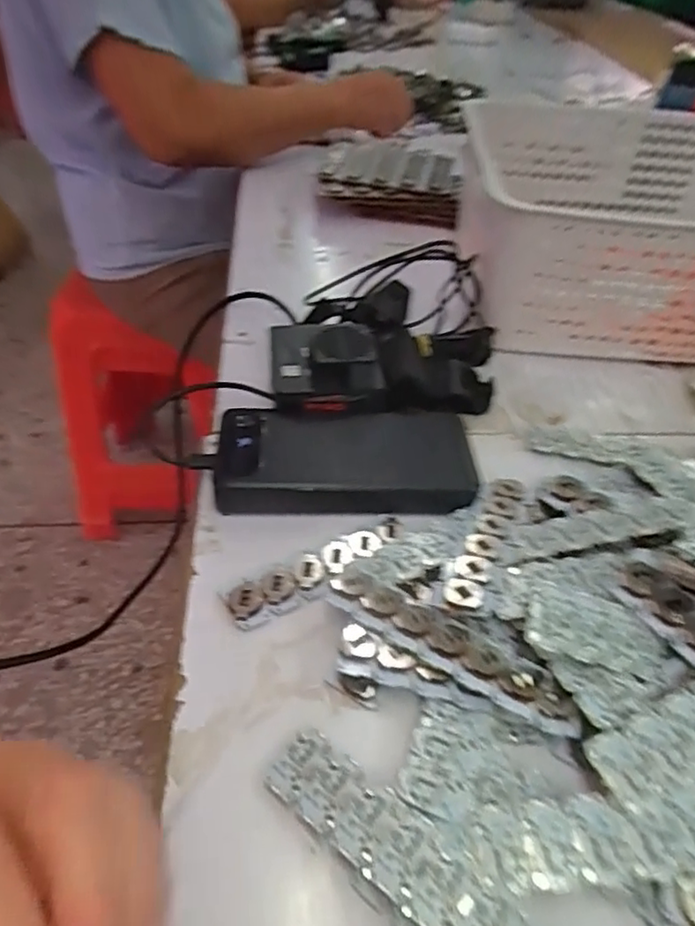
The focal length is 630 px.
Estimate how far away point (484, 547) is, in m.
0.330
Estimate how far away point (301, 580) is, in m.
0.329
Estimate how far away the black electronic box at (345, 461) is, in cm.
38.0
